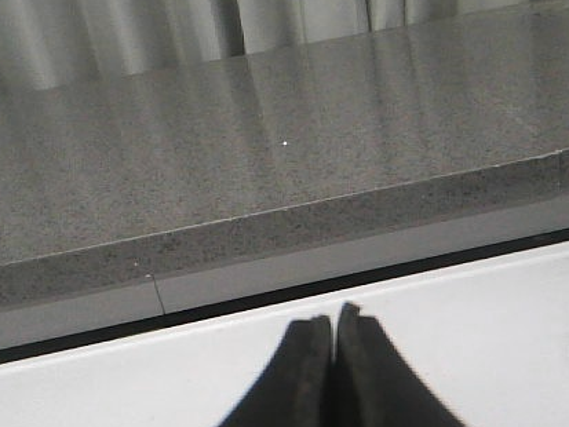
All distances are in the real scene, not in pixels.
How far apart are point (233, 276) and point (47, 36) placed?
0.692 m

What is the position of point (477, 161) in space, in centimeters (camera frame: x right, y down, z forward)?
(17.1, -4.6, 58.8)

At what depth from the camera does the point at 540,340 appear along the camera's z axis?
51.2 centimetres

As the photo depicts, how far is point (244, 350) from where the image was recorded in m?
0.571

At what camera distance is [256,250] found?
1.953ft

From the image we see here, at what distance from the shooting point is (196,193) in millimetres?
641

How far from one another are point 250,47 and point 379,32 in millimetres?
220

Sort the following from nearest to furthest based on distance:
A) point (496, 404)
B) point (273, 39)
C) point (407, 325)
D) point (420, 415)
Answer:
point (420, 415) < point (496, 404) < point (407, 325) < point (273, 39)

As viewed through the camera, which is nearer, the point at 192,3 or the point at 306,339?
the point at 306,339

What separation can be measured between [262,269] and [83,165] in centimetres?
27.6

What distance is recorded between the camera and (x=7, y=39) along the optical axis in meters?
1.119

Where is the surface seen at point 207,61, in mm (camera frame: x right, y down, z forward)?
(-129, -257, 1150)

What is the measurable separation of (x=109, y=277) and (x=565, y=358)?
1.234 feet

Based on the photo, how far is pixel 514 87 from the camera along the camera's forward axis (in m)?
0.753

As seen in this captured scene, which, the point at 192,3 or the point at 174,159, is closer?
the point at 174,159

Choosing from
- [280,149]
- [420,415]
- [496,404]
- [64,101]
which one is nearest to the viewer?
[420,415]

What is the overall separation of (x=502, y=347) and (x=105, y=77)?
2.879ft

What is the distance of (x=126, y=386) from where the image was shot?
560mm

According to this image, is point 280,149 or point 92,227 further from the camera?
point 280,149

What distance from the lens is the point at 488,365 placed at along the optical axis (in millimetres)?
499

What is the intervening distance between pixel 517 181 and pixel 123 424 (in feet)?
1.249

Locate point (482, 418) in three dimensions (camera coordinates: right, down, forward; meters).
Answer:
(0.135, 0.140, 0.457)

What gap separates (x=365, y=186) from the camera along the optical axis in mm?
585
